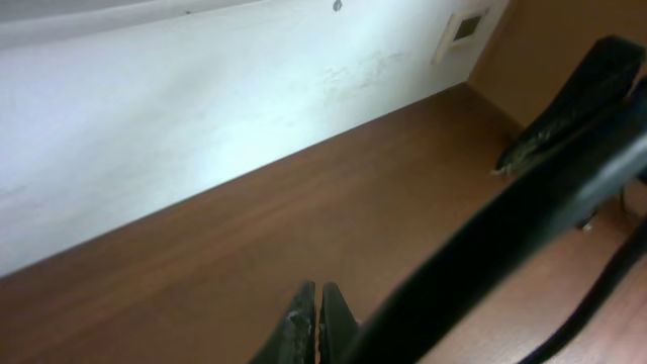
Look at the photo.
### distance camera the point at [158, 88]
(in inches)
18

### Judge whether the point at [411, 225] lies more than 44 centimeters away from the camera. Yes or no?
yes

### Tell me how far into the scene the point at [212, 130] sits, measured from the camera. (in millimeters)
574

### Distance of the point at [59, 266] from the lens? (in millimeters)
559

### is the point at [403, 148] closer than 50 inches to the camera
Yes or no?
yes

